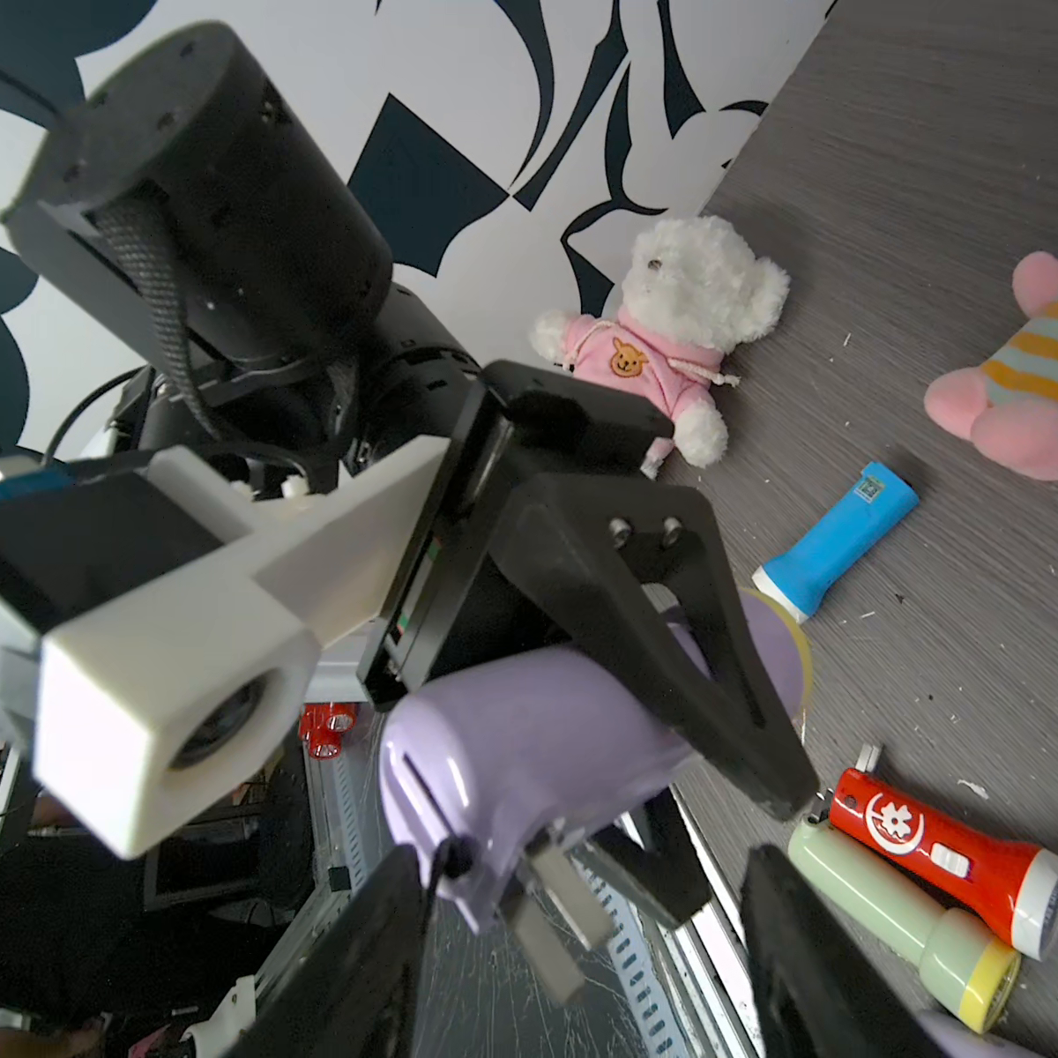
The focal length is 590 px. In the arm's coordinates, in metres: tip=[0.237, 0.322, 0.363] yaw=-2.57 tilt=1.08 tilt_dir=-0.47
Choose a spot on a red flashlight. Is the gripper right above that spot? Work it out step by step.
Red flashlight: at (1011, 879)
Going straight down, the gripper lands at: (1037, 826)
Offset right in the image ~ -0.009 m
Offset up in the image ~ -0.022 m
Image right, in the arm's axes = (cos(yaw), sin(yaw)) = (cos(-2.57), sin(-2.57)) = (-0.841, -0.541)
Image up, in the arm's axes = (-sin(yaw), cos(yaw)) = (0.541, -0.841)
Move = offset right * image right + offset up * image up = -0.009 * (-0.841, -0.541) + (-0.022) * (0.541, -0.841) = (-0.004, 0.023) m
Target = tip + move = (0.237, 0.322) + (-0.004, 0.023) = (0.233, 0.345) m
Distance to move = sqrt((-0.004)**2 + 0.023**2) = 0.023 m
Lined up (within 0.02 m)? 0.023 >= 0.02, so no
